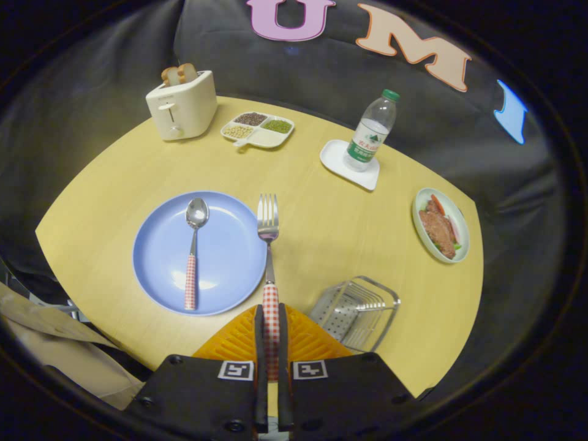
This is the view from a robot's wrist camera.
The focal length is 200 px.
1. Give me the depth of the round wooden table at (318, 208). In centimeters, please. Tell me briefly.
About 35.3 cm from the camera.
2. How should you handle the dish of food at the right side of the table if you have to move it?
Keep it level so nothing spills
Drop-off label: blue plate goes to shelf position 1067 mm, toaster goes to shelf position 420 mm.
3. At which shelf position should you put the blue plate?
The blue plate should go to shelf position 1067 mm.
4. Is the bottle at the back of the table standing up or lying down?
Standing upright
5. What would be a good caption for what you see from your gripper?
A gripper holds a checkered-handled utensil over a table set with a plate, a toaster and food.
